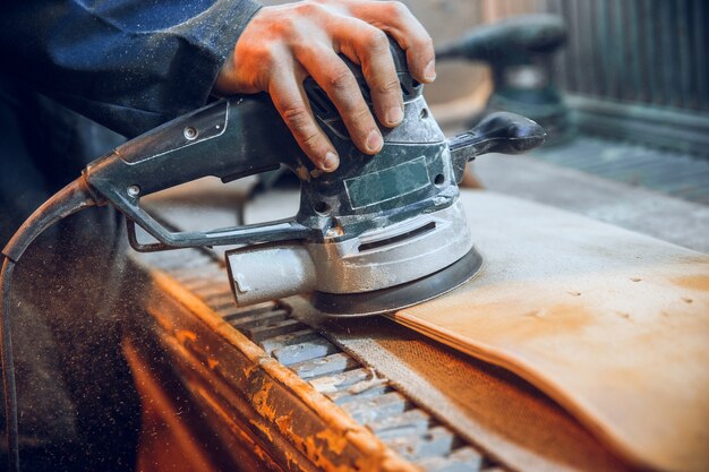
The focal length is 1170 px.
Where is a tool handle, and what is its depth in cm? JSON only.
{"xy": [199, 157], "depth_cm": 96.8}
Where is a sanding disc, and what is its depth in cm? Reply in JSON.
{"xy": [399, 292], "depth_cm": 97.4}
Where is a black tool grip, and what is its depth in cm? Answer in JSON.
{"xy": [495, 139], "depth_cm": 101.9}
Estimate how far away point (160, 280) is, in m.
1.153
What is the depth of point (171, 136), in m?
0.962
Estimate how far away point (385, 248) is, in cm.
97.0
